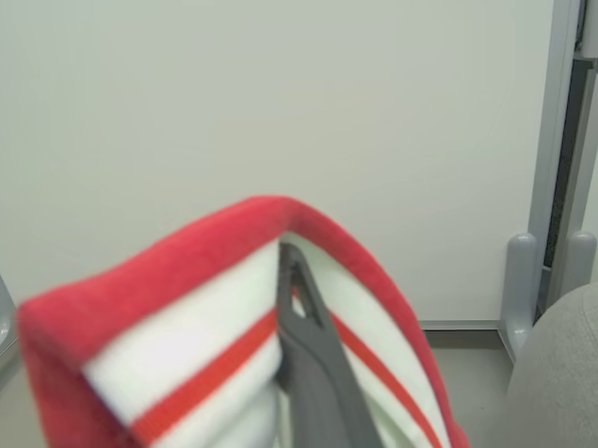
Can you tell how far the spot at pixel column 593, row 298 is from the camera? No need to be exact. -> ~42 cm
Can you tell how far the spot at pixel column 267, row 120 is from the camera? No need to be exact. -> ~66 cm
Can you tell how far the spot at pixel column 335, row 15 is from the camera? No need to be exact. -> ~59 cm
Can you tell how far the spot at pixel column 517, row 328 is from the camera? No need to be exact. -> ~76 cm
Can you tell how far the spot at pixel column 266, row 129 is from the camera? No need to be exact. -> ~67 cm
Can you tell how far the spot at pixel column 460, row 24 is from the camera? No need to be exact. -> ~58 cm
